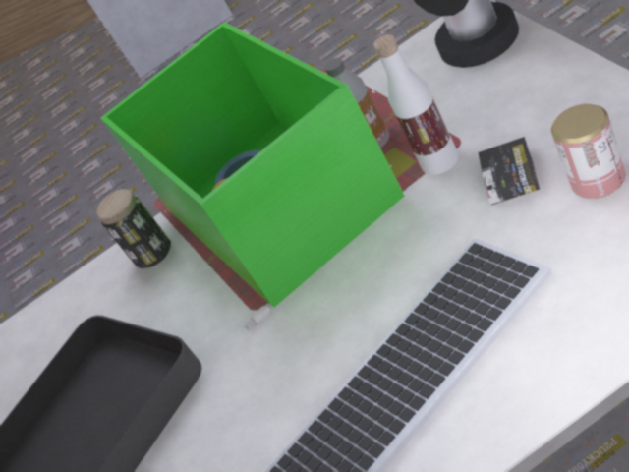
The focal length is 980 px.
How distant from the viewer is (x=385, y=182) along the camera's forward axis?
4.759 ft

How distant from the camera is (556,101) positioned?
148.3 centimetres

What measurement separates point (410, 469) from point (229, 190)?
0.435 metres

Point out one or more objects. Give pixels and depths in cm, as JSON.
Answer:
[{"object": "box", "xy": [508, 170], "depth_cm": 137.9}, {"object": "keyboard", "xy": [416, 364], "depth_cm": 122.7}]

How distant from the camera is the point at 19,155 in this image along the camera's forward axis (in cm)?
355.6

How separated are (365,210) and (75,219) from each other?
72.25 inches

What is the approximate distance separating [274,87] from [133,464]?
2.147ft

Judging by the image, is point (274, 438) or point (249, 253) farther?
point (249, 253)

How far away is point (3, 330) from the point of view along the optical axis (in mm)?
1693

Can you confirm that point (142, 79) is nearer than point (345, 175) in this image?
No

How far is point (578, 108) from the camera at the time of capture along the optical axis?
128.2 cm

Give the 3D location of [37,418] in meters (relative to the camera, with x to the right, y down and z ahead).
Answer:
(-0.418, 0.275, 1.483)

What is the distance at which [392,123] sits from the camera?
1620 millimetres

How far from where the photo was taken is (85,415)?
1.448 metres

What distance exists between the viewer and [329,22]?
10.690 ft

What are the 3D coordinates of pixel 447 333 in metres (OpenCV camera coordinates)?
(0.168, 0.123, 1.239)

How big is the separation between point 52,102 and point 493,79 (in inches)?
99.24

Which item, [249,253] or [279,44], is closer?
[249,253]
